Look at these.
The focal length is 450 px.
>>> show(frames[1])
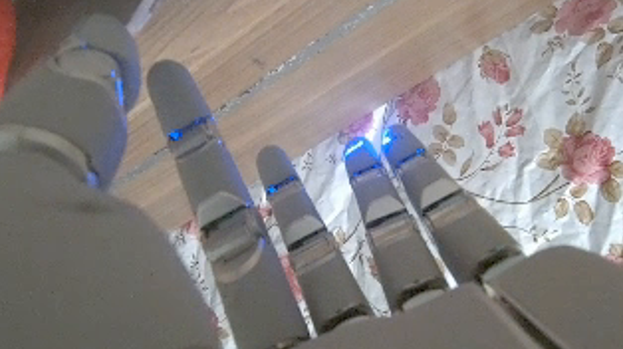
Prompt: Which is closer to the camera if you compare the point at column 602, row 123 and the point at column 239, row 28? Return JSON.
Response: {"answer": "point at column 239, row 28"}

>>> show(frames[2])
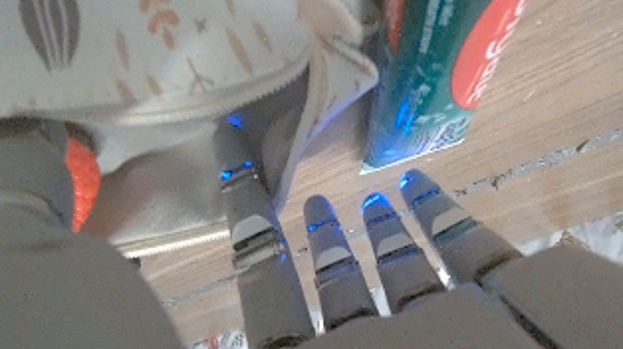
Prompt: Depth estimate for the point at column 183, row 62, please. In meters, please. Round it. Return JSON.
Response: {"answer_m": 0.10}

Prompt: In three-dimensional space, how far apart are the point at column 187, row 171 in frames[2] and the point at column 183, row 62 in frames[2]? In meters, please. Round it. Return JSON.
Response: {"answer_m": 0.06}

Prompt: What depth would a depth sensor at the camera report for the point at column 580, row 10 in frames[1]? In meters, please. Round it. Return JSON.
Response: {"answer_m": 0.50}

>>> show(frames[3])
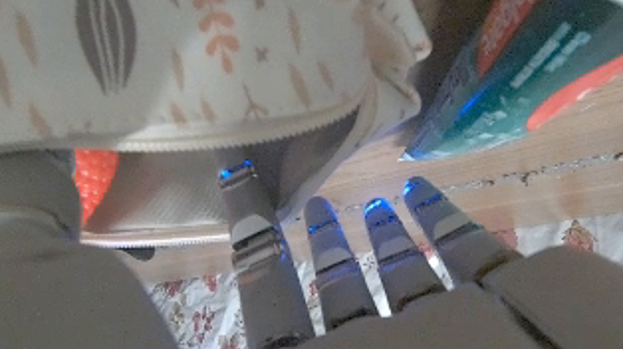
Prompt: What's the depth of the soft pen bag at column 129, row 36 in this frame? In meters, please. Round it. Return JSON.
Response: {"answer_m": 0.09}

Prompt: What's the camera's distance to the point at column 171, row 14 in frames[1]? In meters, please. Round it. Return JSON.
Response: {"answer_m": 0.24}

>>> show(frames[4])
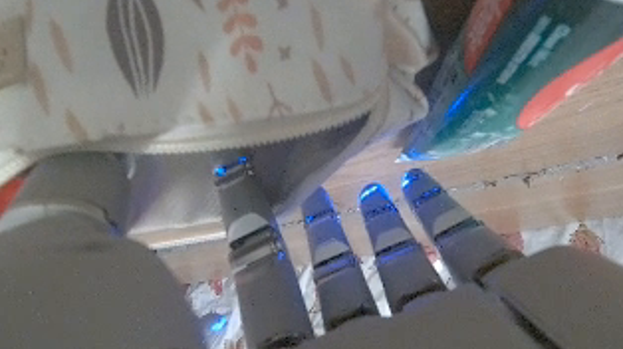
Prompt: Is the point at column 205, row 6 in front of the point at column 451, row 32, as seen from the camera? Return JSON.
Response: {"answer": true}

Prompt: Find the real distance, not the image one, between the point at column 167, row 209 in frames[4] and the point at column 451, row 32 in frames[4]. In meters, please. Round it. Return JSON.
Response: {"answer_m": 0.11}

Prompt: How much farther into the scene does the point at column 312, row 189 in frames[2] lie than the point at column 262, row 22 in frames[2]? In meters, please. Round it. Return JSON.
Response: {"answer_m": 0.17}

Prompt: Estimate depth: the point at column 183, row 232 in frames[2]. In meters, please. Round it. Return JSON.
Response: {"answer_m": 0.16}

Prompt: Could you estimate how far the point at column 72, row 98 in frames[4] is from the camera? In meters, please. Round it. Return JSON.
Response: {"answer_m": 0.10}

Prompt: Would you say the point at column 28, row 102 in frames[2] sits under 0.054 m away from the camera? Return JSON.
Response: {"answer": false}

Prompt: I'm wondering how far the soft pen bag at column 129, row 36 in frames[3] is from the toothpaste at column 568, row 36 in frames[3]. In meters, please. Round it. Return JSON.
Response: {"answer_m": 0.08}

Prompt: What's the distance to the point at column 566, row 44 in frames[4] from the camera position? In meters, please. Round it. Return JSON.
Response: {"answer_m": 0.09}

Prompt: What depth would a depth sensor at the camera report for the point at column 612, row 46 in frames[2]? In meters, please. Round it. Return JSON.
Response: {"answer_m": 0.19}

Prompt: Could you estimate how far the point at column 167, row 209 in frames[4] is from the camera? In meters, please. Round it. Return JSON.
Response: {"answer_m": 0.16}

